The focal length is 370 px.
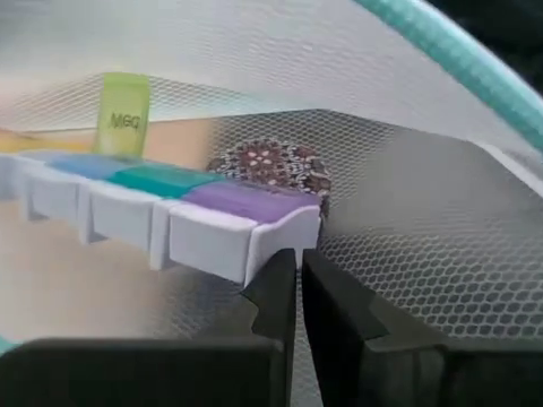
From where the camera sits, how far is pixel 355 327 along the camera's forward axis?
63mm

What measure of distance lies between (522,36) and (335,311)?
0.915 feet

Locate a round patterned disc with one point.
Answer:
(273,164)

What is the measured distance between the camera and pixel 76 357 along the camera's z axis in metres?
0.03

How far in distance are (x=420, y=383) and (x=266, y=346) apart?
0.79 inches

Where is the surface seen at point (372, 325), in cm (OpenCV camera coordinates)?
(1.7, 2.1, 6.3)

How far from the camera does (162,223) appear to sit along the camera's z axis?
103 mm

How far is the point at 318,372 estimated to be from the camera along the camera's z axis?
3.35 inches

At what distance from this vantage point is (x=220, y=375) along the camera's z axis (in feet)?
0.11

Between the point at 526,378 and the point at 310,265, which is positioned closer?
the point at 526,378

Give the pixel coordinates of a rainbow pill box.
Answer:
(131, 198)

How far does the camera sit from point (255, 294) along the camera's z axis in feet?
0.24

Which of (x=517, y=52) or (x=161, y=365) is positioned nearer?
(x=161, y=365)

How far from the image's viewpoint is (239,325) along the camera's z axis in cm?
6.2

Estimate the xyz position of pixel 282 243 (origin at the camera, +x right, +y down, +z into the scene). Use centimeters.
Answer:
(0.3, 1.1, 10.5)

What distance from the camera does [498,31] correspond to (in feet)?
0.84

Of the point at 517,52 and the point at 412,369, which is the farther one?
the point at 517,52

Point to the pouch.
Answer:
(448,215)

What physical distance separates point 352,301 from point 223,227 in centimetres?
3.9
